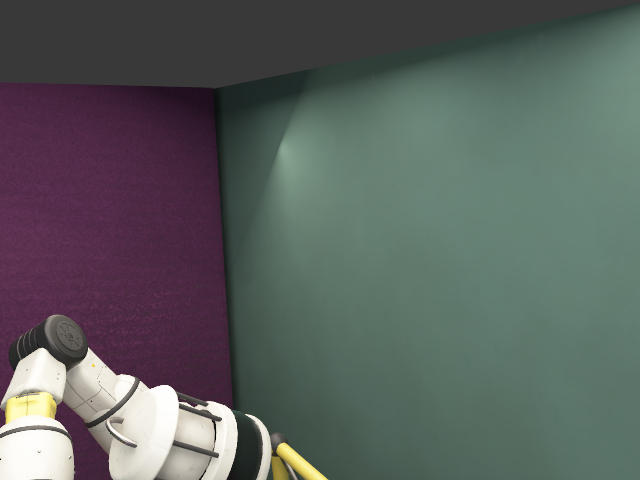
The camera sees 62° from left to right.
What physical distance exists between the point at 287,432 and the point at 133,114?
1.314m

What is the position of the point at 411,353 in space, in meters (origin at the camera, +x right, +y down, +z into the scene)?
(0.233, 0.289, 1.352)

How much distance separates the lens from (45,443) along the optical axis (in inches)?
35.98

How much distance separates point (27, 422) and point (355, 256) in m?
0.877

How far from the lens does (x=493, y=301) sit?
1.113 metres

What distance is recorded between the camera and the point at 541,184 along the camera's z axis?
98.5cm

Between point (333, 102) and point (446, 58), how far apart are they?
0.423 meters

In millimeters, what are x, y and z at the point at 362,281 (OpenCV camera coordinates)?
(119, 116, 1484)

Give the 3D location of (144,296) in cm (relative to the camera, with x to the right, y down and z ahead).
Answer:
(-68.6, 22.1, 207.3)

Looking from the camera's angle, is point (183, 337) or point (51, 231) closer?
point (51, 231)

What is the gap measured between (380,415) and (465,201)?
2.278ft

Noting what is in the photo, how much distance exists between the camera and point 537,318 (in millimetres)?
1030

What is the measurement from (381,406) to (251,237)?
84.6cm

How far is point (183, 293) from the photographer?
2.162 m

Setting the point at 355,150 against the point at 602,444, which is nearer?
the point at 602,444

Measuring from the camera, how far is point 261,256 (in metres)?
1.985

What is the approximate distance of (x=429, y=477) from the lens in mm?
1358

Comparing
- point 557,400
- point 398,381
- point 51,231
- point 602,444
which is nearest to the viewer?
point 602,444

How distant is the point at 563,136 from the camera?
937mm

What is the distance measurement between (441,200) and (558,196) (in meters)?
0.285

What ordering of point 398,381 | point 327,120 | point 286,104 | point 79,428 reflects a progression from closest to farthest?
point 398,381, point 327,120, point 286,104, point 79,428

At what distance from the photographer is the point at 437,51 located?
3.771 ft

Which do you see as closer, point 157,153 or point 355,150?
point 355,150
